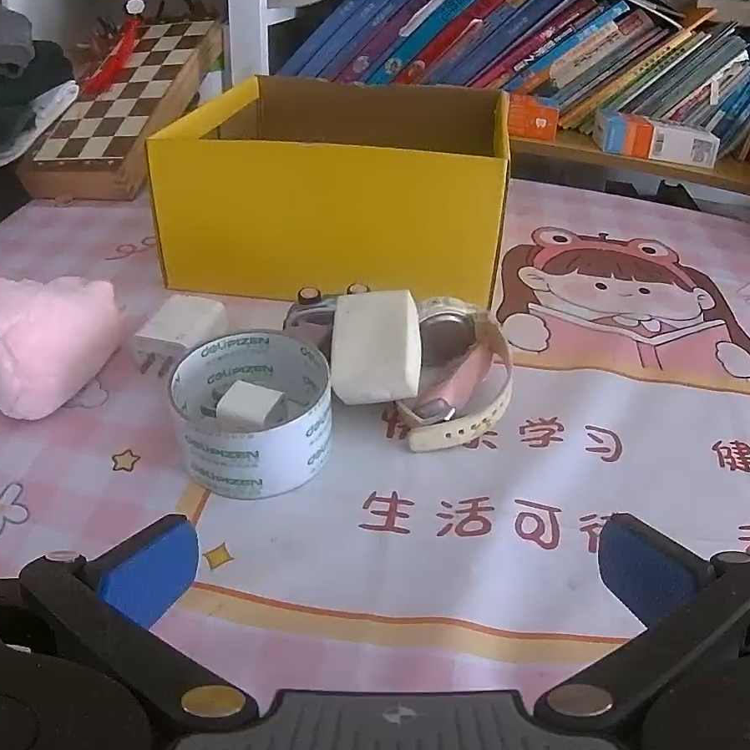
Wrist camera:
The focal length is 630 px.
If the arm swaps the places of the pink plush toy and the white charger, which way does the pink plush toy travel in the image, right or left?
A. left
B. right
B
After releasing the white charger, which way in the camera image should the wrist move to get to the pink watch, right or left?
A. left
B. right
B
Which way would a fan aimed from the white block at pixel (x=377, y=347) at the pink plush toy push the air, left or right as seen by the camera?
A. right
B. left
B
